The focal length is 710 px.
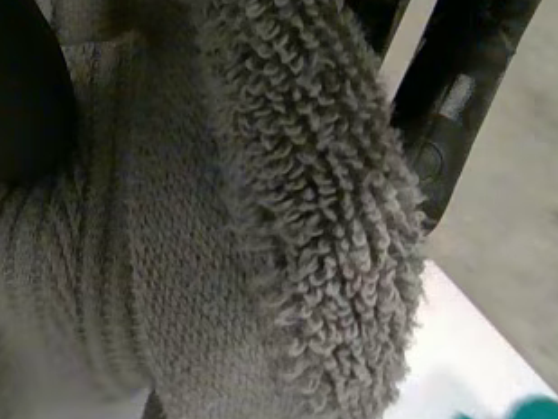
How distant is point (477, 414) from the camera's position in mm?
472

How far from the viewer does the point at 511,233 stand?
0.660 meters

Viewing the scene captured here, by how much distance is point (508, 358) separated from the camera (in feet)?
2.083

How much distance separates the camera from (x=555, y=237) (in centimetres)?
65.0

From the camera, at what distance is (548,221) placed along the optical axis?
25.57 inches

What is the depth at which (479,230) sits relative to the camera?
2.193ft
